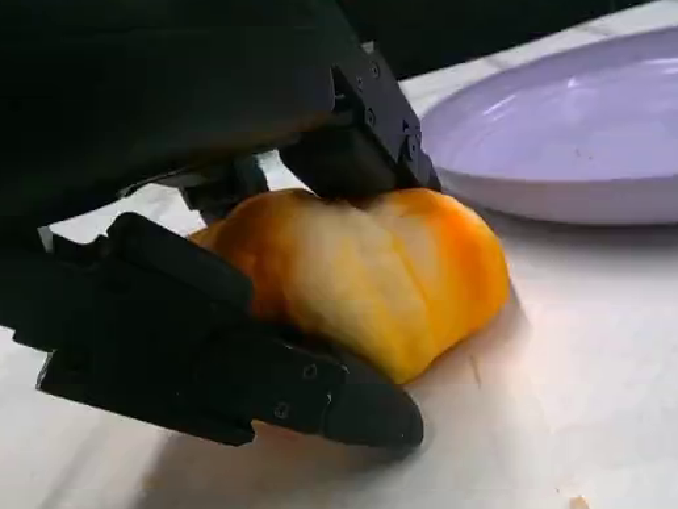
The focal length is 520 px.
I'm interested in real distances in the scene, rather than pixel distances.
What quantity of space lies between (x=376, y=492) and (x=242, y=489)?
34mm

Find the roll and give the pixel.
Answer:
(369, 278)

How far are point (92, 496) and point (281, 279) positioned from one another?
8.2 centimetres

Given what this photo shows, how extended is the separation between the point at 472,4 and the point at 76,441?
78.5 centimetres

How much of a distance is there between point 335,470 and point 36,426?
0.11m

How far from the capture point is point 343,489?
4.61 inches

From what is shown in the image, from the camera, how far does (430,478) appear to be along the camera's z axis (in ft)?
0.37

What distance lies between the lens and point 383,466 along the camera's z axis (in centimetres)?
12.0

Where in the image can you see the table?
(599,442)

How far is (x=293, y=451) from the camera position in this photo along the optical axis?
133mm

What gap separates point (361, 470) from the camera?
0.12m

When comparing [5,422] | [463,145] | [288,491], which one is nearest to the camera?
[288,491]

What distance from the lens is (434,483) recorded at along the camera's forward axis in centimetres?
11.2

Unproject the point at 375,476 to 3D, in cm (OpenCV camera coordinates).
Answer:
(0.8, 5.1, 11.8)

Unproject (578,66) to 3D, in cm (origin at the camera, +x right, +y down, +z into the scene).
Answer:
(14.1, -11.1, 30.2)

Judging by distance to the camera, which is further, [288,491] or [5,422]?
[5,422]

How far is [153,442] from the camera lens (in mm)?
151

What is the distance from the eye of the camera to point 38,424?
172mm
